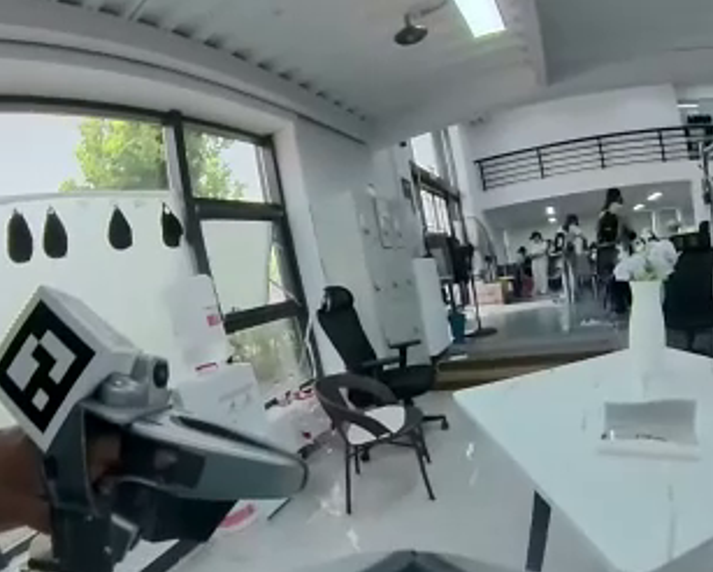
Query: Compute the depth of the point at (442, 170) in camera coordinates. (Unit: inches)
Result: I'd estimate 205.1 in.
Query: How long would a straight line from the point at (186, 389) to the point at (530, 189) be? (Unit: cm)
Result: Close to 492.6 cm.
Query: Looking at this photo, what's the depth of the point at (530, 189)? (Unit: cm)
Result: Somewhere near 475.6 cm.
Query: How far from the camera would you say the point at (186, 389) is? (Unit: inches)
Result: That's 63.9 in.
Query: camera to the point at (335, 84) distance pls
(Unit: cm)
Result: I'd estimate 313.2 cm.
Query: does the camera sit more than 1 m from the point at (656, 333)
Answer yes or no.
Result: no
